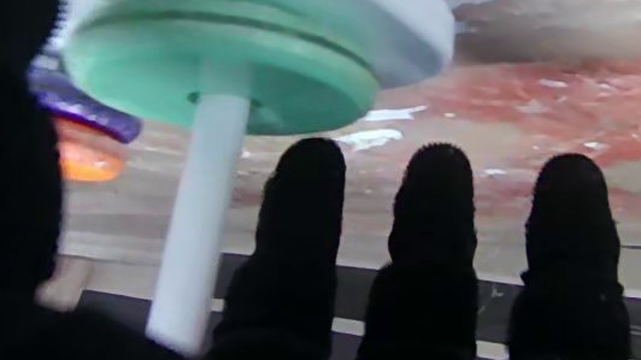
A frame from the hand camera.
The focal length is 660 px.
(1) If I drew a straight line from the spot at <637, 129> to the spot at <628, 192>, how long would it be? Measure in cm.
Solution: 10.4 centimetres
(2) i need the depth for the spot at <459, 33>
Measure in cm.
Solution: 15.2 centimetres
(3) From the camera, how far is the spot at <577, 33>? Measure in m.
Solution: 0.145 metres
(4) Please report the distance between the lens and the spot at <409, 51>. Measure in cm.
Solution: 13.3 centimetres
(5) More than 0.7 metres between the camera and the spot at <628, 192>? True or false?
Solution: false
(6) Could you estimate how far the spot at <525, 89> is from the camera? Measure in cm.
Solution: 18.4 centimetres
